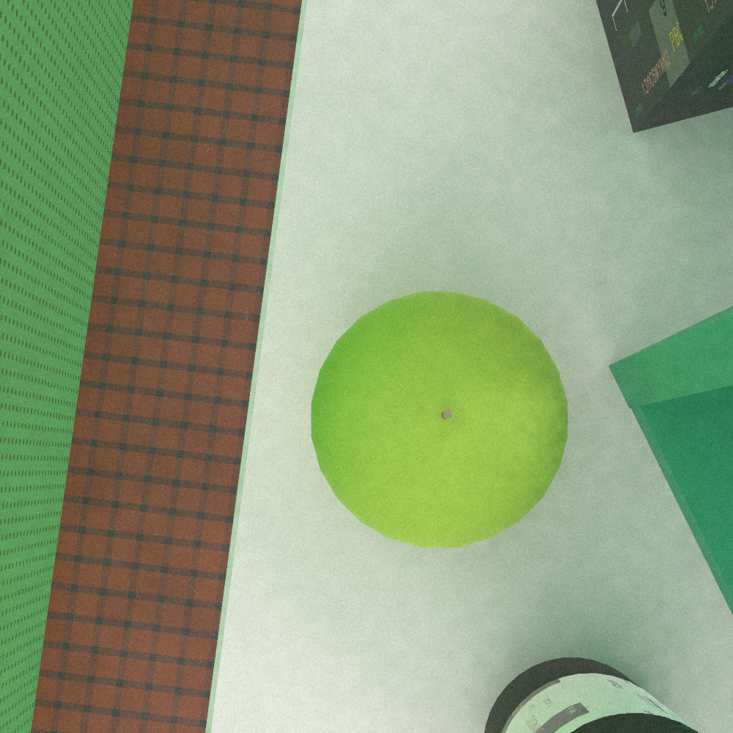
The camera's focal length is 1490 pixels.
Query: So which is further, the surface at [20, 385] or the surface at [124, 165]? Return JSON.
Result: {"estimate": "surface at [124, 165]"}
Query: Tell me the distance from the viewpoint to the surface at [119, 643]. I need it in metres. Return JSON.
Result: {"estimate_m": 1.272}
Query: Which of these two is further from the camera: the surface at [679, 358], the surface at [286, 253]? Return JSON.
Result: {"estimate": "surface at [286, 253]"}
